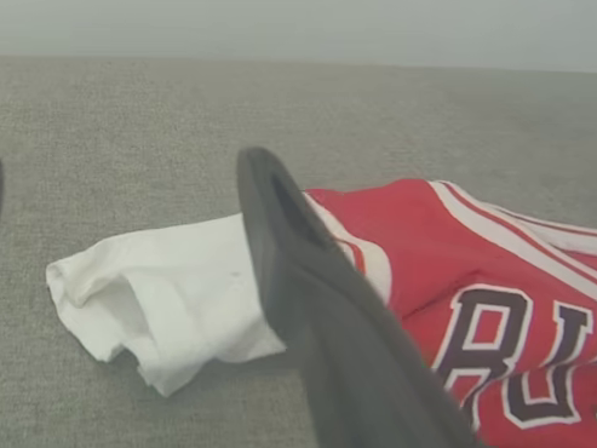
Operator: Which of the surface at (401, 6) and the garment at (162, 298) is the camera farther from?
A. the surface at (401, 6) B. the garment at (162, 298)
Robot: A
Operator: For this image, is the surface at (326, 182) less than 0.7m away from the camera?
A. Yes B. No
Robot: A
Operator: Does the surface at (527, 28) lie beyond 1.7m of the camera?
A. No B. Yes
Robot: A
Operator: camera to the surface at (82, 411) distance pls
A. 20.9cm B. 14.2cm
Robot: A
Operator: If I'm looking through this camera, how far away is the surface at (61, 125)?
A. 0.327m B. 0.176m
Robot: A
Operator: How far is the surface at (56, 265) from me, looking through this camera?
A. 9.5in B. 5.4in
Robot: A
